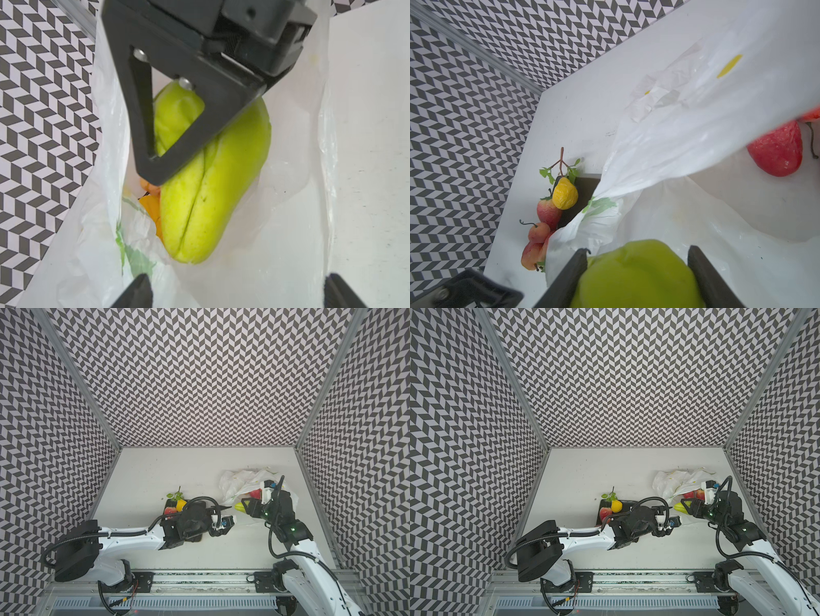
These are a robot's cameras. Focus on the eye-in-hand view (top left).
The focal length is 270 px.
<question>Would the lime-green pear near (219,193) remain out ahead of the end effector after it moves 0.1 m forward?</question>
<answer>no</answer>
